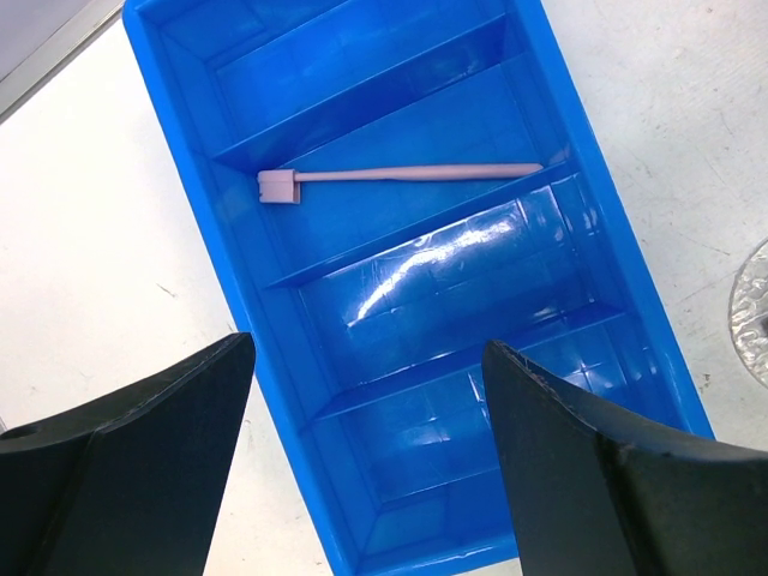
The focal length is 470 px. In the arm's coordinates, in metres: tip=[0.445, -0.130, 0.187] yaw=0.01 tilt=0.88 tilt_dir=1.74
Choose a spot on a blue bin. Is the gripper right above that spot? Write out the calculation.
Blue bin: at (372, 288)
Going straight down, the gripper lands at: (424, 314)
Gap right in the picture ≈ -0.036 m
Gap up in the picture ≈ 0.016 m
Picture right, in the arm's axes = (cos(yaw), sin(yaw)) = (cos(0.01), sin(0.01)) = (1.000, 0.010)
Picture up, in the arm's axes = (-sin(yaw), cos(yaw)) = (-0.010, 1.000)
Move = gap right × picture right + gap up × picture up = -0.036 × (1.000, 0.010) + 0.016 × (-0.010, 1.000) = (-0.036, 0.016) m
New position = tip + move = (0.445, -0.130) + (-0.036, 0.016) = (0.409, -0.114) m
Distance to move = √((-0.036)² + 0.016²) = 0.039 m
Lined up (within 0.02 m)? 0.039 ≥ 0.02, so no
